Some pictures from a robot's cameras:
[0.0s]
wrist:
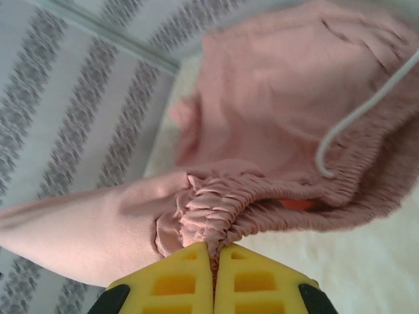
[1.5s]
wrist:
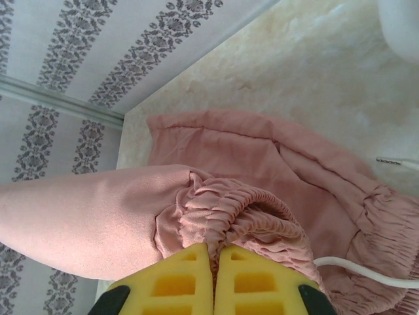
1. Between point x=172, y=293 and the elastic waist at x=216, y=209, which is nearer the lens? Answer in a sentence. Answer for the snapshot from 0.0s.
Point x=172, y=293 is closest.
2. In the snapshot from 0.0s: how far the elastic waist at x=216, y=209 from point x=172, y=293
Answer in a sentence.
The distance is about 36 millimetres.
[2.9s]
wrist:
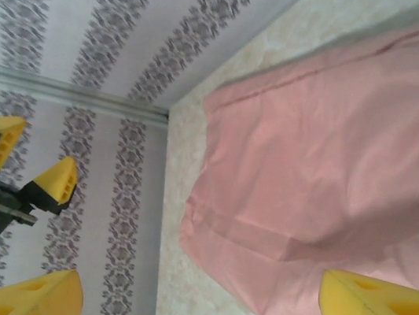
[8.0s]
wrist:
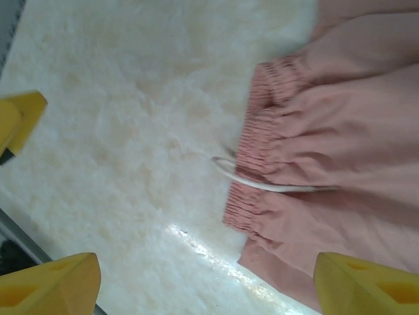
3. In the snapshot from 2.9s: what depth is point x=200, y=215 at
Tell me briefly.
Roughly 518 millimetres.
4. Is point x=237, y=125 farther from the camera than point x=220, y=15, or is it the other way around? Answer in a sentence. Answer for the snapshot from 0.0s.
Point x=220, y=15 is the more distant one.
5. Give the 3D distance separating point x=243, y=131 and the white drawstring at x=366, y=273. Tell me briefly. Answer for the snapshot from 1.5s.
Around 204 millimetres.
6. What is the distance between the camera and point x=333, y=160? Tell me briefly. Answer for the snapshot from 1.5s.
Approximately 242 millimetres.
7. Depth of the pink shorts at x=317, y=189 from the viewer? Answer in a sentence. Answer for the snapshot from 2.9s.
It's 342 millimetres away.
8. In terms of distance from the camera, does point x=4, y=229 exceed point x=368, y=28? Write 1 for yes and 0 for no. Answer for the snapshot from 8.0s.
1
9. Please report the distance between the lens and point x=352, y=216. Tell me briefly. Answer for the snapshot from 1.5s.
218 millimetres, roughly.
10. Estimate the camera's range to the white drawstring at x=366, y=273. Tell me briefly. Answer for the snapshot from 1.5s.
Close to 191 millimetres.
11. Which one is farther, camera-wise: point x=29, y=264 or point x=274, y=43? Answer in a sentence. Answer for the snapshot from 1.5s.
Point x=29, y=264 is the more distant one.
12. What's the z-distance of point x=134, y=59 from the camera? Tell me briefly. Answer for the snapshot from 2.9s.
Looks like 628 millimetres.
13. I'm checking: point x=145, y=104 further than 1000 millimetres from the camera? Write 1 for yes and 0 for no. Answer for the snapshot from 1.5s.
0
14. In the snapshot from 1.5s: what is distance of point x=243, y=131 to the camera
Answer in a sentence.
It's roughly 338 millimetres from the lens.
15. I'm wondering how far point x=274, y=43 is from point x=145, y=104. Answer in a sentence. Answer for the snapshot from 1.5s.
The distance is about 416 millimetres.
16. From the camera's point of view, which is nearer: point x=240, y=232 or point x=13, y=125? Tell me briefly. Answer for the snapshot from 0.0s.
Point x=240, y=232, by the look of it.
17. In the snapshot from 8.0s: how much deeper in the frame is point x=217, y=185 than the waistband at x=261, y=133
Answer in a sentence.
My estimate is 74 millimetres.
